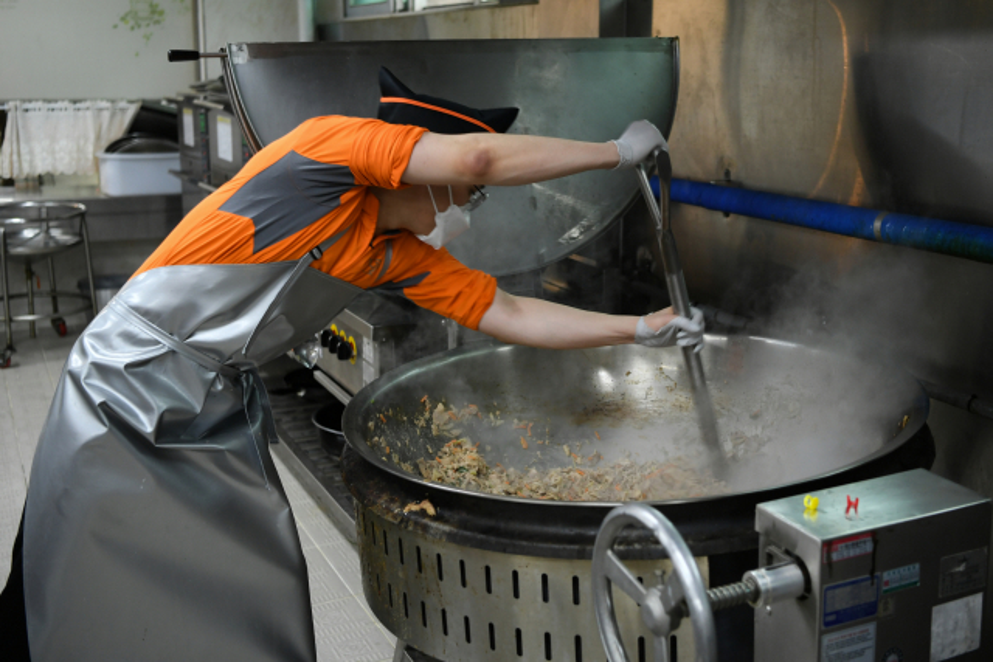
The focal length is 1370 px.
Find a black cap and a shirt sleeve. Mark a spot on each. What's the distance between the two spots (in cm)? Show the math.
Black cap: at (436, 110), depth ≈ 262.4 cm
Shirt sleeve: at (362, 148), depth ≈ 256.2 cm
Difference across the image ≈ 15.8 cm
Depth difference = 262.4 - 256.2 = 6.2 cm
Distance = √(difference across the image² + depth difference²) = √(15.8² + 6.2²) = 17.0 cm
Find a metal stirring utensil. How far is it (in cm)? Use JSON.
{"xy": [681, 299], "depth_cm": 289.0}
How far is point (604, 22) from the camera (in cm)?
372.4
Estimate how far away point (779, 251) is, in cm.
335.7
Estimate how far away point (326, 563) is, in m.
4.069
